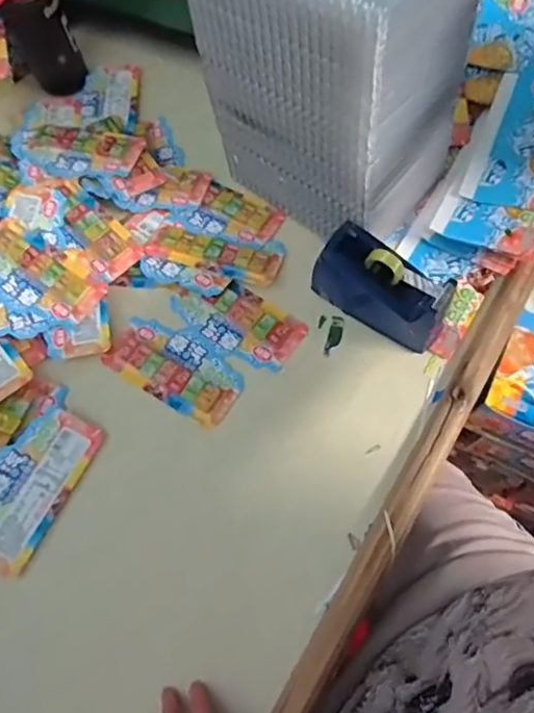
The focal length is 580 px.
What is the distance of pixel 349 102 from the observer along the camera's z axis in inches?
17.17

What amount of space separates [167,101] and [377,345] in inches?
16.72

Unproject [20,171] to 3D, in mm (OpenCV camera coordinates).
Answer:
(-289, -221, 673)

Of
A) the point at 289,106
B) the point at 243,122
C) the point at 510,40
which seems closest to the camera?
the point at 289,106

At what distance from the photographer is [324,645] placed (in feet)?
1.60

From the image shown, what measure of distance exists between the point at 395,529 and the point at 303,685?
0.467 ft

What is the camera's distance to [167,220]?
65.8cm

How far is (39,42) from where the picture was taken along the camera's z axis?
0.69 m

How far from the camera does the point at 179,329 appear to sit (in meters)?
0.62

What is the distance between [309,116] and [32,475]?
412mm

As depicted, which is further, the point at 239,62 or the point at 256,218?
the point at 256,218

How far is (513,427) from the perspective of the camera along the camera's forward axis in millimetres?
603

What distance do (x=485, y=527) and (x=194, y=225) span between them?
1.461ft

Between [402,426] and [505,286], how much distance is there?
0.18 metres

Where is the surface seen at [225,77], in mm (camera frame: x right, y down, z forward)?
(-38, -259, 518)

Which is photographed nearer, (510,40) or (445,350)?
(445,350)

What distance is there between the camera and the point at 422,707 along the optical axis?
425 mm

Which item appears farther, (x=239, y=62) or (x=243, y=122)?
(x=243, y=122)

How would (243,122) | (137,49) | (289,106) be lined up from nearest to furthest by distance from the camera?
(289,106) → (243,122) → (137,49)

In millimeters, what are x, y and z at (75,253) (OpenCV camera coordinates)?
(-207, -115, 627)

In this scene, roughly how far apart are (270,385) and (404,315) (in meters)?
0.15

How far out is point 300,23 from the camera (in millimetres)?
407

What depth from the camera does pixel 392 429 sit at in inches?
22.57
